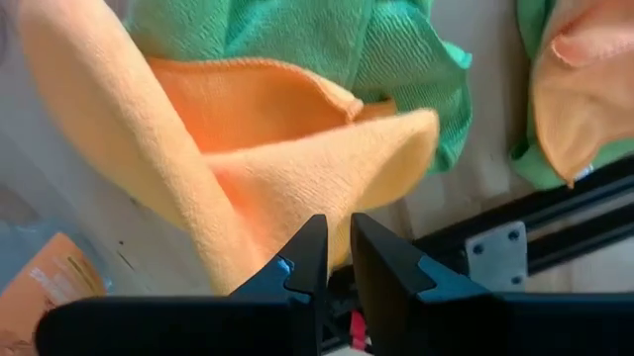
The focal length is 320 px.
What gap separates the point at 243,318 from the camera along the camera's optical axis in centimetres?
3.4

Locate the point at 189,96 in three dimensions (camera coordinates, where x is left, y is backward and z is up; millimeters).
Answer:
(59, -150, 37)

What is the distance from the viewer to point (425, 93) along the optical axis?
0.594 feet

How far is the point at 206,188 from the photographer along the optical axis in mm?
124

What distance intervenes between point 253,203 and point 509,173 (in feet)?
0.734

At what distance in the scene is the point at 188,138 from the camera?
0.416 ft

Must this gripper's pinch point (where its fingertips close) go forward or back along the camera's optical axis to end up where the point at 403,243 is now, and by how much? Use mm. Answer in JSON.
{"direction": "back", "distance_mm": 26}

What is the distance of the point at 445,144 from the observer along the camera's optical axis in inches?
8.77

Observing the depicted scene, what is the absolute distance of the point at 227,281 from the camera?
123mm

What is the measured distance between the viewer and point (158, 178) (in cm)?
12.1

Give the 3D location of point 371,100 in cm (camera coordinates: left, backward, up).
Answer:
(-3.2, -18.2, 4.3)

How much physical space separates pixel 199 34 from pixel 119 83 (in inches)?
1.81

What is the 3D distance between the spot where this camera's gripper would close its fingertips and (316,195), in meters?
0.023

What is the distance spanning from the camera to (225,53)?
155 millimetres

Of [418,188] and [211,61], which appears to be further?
[418,188]

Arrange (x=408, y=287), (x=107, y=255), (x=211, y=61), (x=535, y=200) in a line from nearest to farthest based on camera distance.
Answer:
(x=408, y=287), (x=211, y=61), (x=107, y=255), (x=535, y=200)

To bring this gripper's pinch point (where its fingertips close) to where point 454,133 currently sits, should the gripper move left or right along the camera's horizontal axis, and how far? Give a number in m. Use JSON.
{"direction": "right", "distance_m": 0.086}

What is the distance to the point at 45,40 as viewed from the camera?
11.9 cm

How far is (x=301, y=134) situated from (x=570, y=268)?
329 millimetres

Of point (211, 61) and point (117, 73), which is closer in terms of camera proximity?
point (117, 73)

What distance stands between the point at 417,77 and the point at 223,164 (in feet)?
0.356

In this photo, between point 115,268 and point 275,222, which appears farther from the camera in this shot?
point 115,268

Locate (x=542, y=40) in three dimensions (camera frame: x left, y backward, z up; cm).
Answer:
(-13.1, -18.4, 7.9)

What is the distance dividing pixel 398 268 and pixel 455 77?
15.2 cm

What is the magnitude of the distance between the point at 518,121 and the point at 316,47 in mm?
176

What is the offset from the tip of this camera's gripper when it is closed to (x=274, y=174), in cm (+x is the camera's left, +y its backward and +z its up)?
(2.7, -2.4, 1.9)

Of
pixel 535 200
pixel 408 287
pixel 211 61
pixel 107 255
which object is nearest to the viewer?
pixel 408 287
